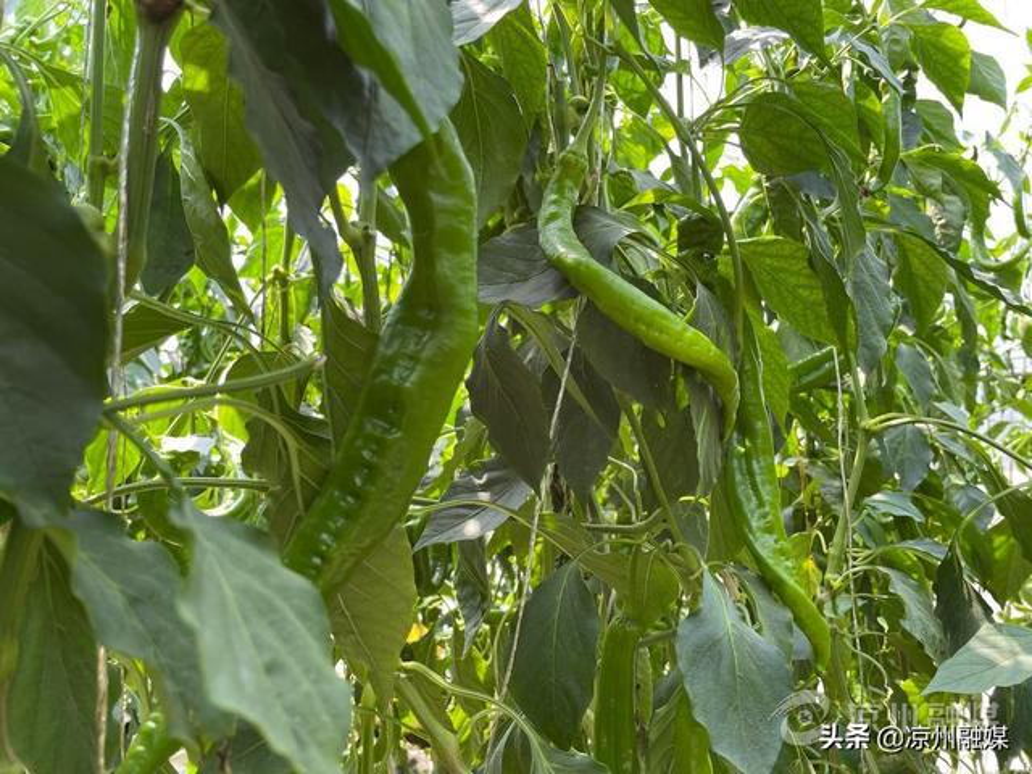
**Question:** Edge to edge, how wide is the hanging pepper near (765, 502), in mm? Just the number.
**Answer:** 30

**Question:** Tell me how wide the green chili pepper near (403, 373) is. Answer in mm. Just the number.
**Answer:** 38

**Question:** I'd like to know the distance between the green chili pepper near (403, 373) and the green leaf near (142, 618). Answer in mm. Just the number.
**Answer:** 195

**Question:** Figure out whether the hanging pepper near (765, 502) or the green chili pepper near (403, 373) is nearer the camera.
**Answer:** green chili pepper

**Question:** What distance separates the green leaf near (142, 618) from the camera, in mm? Just the number.
**Answer:** 732

**Question:** The hanging pepper near (765, 502) — real length, in mm? Just the number.
**Answer:** 208

